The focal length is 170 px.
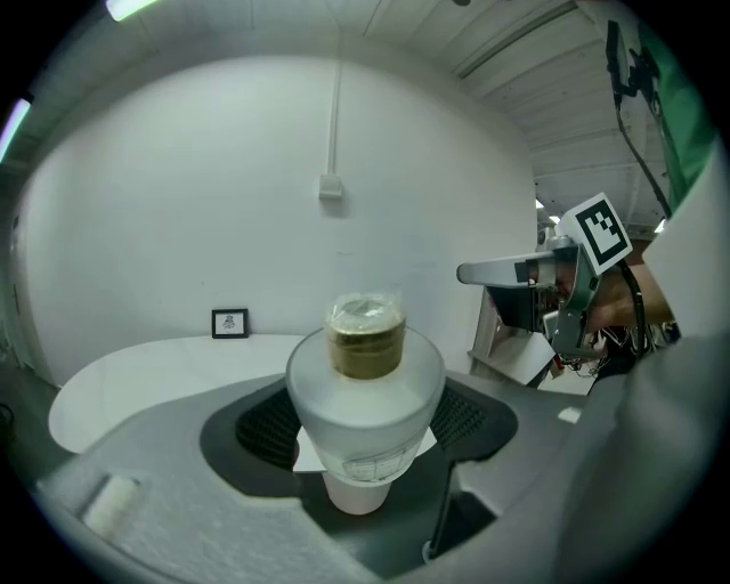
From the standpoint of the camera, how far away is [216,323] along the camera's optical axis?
547mm

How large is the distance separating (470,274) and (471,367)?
1349 millimetres

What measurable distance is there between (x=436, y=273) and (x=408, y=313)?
10.37 inches

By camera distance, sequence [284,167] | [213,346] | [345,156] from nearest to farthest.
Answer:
[213,346] < [284,167] < [345,156]

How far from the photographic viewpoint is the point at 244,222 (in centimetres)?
55.0

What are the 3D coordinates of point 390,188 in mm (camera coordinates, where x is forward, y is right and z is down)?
(722, 113, -467)

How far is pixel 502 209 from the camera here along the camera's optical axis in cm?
105.1

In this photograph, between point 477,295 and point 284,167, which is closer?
point 284,167

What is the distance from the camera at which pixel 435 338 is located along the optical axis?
0.955m

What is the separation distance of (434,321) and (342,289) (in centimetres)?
55.6

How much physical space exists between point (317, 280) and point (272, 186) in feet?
1.368

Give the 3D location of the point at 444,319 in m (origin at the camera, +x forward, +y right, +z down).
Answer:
(0.957, 0.462, 0.178)

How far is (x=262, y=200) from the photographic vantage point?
1.829 feet

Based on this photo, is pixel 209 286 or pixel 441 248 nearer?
pixel 209 286

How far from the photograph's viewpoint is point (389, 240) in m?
0.760

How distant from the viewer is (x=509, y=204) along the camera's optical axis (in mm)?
1083

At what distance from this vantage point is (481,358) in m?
1.008
